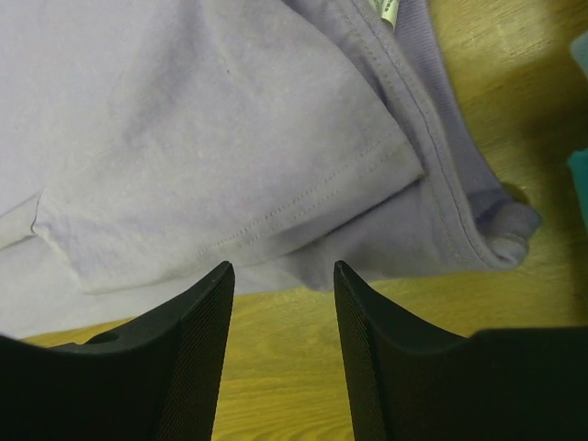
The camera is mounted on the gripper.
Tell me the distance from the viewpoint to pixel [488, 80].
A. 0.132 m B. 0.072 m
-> A.
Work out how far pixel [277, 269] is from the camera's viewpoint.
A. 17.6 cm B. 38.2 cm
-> A.
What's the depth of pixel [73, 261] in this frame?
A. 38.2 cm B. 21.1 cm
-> B.
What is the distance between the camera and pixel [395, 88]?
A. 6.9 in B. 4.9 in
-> B.
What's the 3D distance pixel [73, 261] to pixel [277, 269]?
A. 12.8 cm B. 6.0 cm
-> A.
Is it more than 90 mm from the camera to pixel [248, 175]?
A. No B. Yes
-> B.
